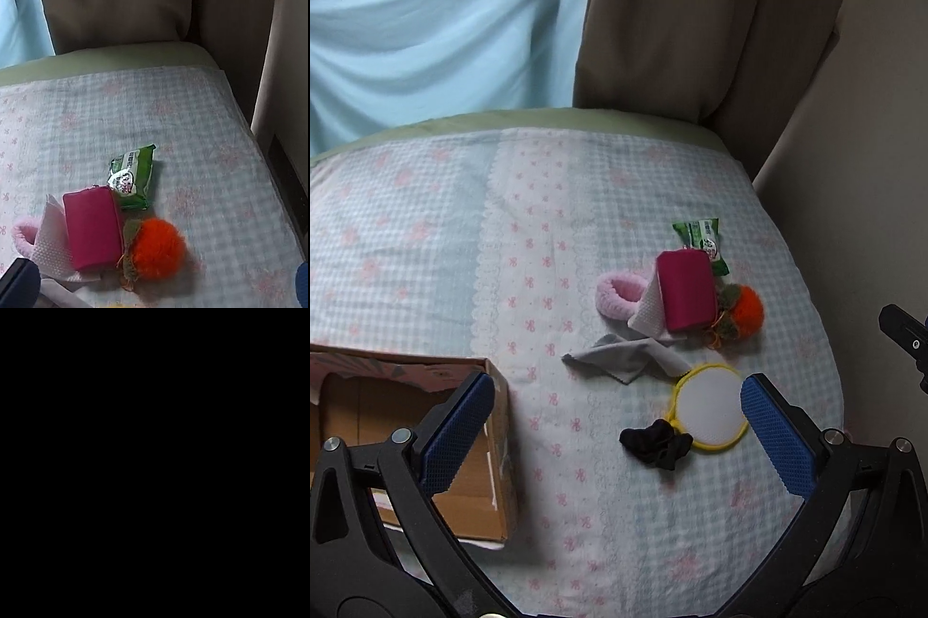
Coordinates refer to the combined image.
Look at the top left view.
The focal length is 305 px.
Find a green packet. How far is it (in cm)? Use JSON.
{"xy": [133, 175], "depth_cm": 41.2}
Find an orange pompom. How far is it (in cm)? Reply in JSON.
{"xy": [160, 249], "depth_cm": 33.4}
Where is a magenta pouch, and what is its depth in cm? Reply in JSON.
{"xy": [93, 229], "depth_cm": 36.0}
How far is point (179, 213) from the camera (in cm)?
42.2
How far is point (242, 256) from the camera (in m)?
0.376
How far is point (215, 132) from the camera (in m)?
0.511
